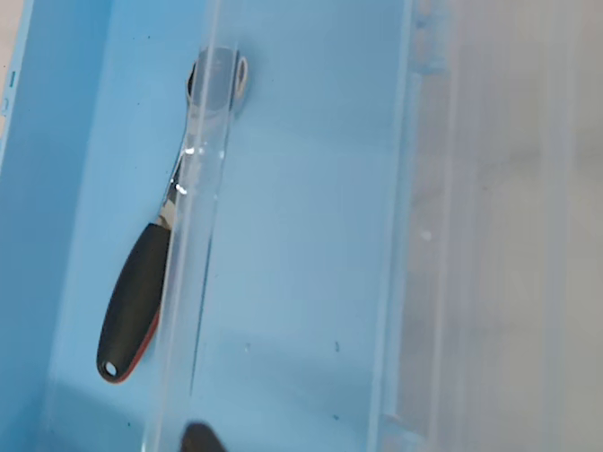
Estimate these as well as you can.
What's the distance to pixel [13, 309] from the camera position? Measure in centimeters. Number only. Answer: 24.9
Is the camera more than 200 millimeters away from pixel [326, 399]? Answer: yes
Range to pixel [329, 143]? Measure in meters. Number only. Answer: 0.280
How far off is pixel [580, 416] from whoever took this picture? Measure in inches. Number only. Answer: 10.4
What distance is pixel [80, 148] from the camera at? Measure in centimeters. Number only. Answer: 28.7
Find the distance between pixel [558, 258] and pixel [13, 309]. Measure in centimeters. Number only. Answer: 20.7
